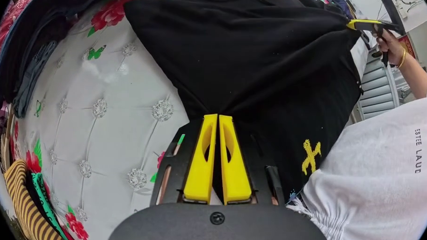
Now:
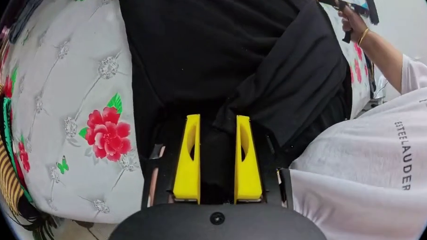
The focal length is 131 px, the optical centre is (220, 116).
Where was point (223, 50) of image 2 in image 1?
[257, 64]
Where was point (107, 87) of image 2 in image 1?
[170, 127]
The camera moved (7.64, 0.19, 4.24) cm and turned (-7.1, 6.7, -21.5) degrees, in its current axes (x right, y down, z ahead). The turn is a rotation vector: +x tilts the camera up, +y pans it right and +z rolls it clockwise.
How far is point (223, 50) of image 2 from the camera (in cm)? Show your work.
Match in image 1: (257, 64)
Lens distortion: too large to triangulate
Depth ≈ 18.6 cm
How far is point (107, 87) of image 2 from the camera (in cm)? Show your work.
Match in image 1: (170, 127)
Lens distortion: too large to triangulate
Depth ≈ 16.5 cm
